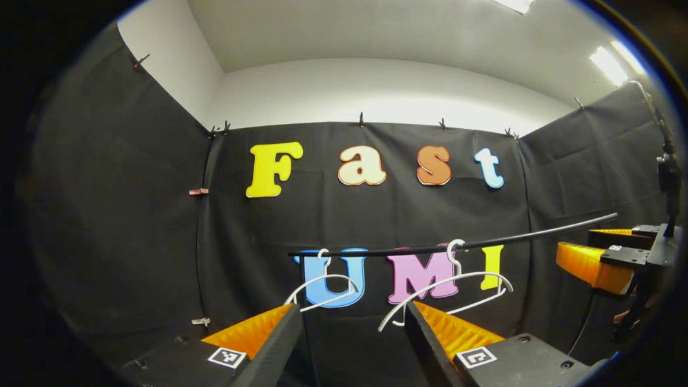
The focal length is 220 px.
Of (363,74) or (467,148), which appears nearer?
(467,148)

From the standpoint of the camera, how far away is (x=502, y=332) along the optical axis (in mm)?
798

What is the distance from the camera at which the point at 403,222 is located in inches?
40.78

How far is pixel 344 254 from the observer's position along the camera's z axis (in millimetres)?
610

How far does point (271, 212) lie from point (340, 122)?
68.5cm

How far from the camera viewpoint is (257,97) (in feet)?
6.253

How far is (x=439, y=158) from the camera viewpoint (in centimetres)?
113.9

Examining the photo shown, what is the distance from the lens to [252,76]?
79.13 inches

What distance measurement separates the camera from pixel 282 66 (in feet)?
6.718

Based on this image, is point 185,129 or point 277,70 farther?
point 277,70

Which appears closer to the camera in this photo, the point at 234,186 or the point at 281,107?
the point at 234,186

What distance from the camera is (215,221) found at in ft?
3.079

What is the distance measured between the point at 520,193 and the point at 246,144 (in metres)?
1.696

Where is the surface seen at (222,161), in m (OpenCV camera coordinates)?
(-0.663, -0.206, 1.066)

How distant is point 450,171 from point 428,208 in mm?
280

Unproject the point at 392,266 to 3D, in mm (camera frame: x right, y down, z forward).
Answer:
(221, 379, 945)

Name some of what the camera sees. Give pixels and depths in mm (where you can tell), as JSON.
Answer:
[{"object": "black cloth wall", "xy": [120, 228]}, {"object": "white wall", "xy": [381, 93], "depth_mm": 1871}]

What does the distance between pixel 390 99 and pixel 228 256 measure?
6.228 ft
